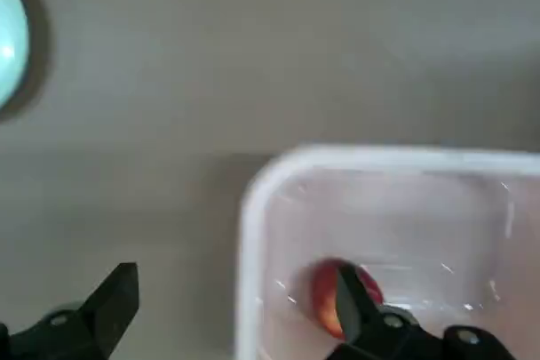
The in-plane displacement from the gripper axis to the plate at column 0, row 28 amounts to 27.5 centimeters to the left and 16.3 centimeters up.
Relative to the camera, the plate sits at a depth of 37.1 centimeters.
